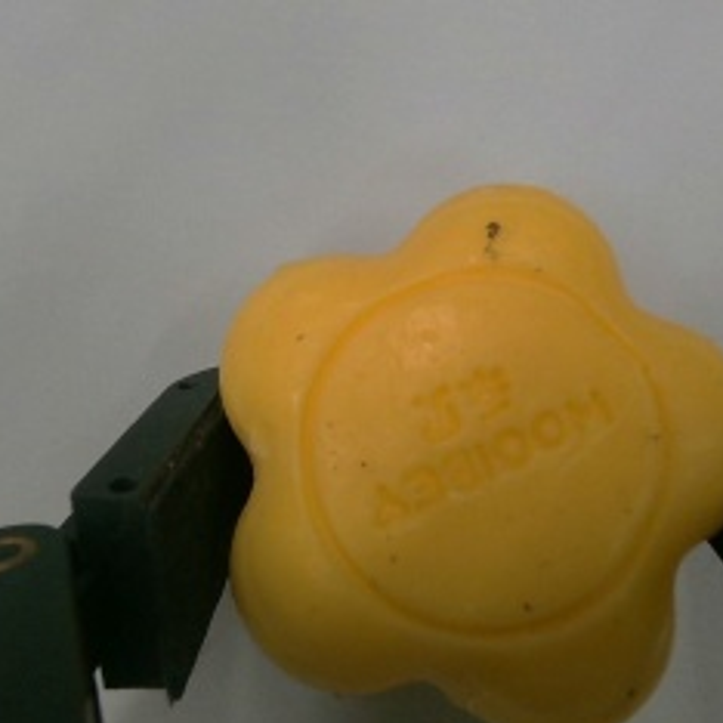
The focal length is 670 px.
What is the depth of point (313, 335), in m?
0.076
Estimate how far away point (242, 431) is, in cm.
6.7
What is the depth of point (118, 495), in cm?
6.4
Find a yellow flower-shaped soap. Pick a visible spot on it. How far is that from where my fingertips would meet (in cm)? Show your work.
Where the fingertips would meet: pixel (456, 415), depth ~ 11.4 cm
Yellow flower-shaped soap: pixel (502, 434), depth ~ 7.1 cm
Forward = object depth - fingertip depth = 7.1 - 11.4 = -4.3 cm
Right of the fingertips ~ 0.1 cm
Down from the fingertips ~ -0.1 cm
Total distance = sqrt(forward**2 + right**2 + down**2) = sqrt((-4.3)**2 + 0.1**2 + (-0.1)**2) = 4.3 cm
